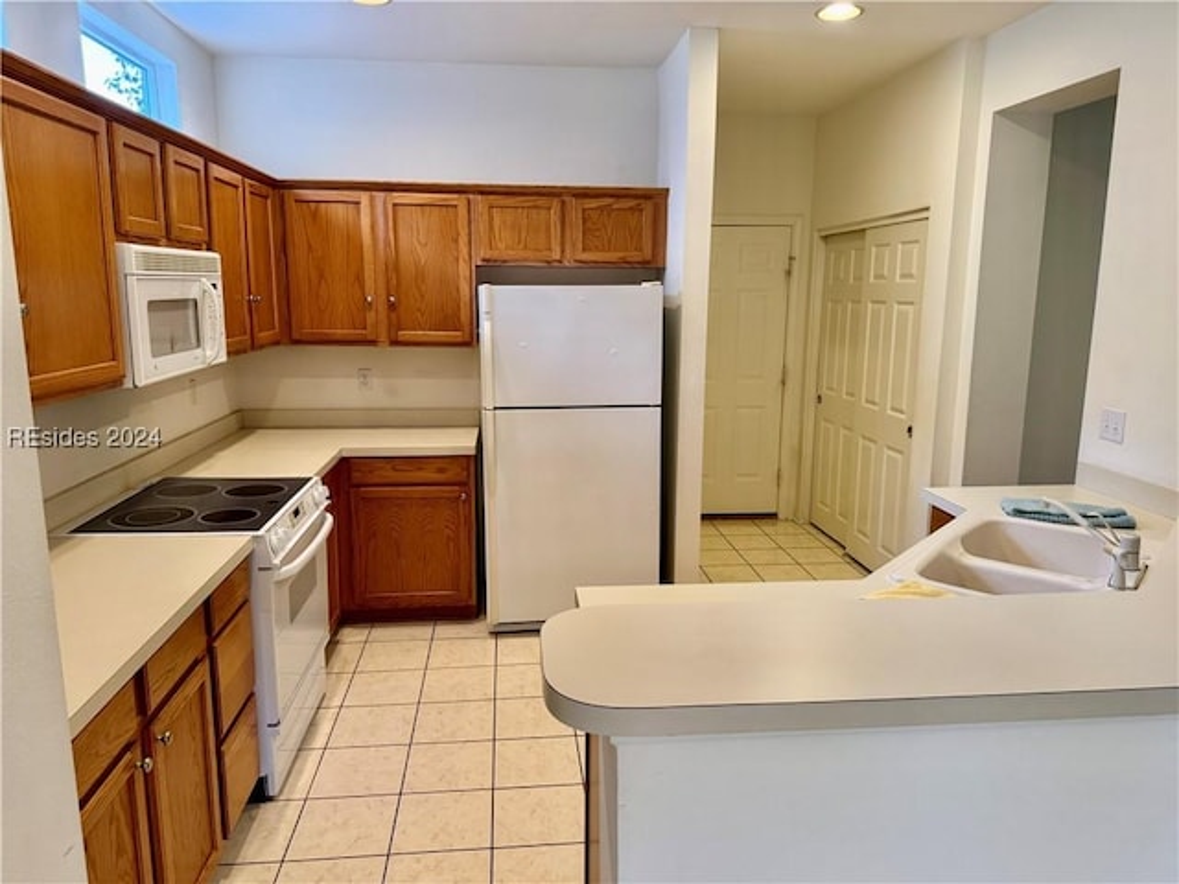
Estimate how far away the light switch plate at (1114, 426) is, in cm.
262.5
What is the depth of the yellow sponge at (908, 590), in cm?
173.8
